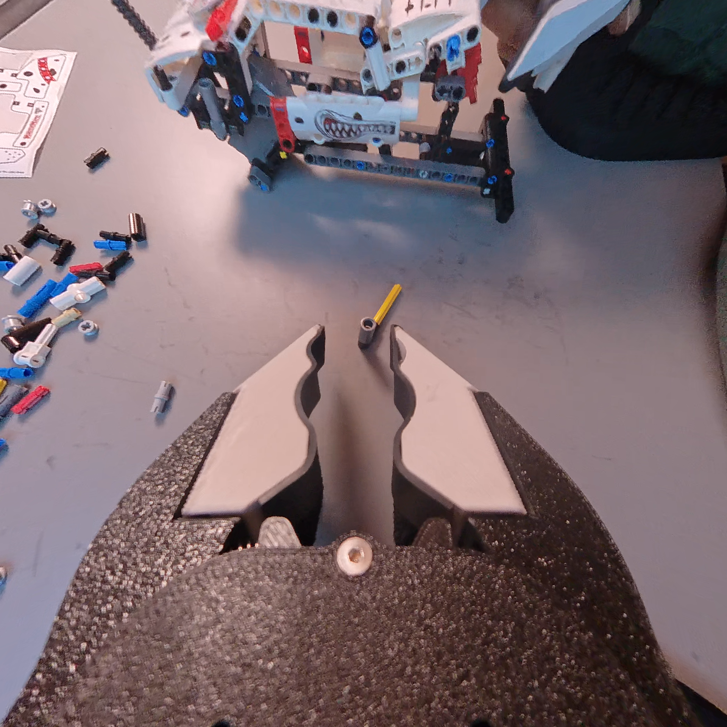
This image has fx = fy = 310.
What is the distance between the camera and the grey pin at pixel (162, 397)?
roughly 15.1 cm
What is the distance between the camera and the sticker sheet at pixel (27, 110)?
roughly 21.5 cm
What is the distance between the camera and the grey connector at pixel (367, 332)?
roughly 16.2 cm
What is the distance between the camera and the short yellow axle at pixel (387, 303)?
roughly 17.7 cm
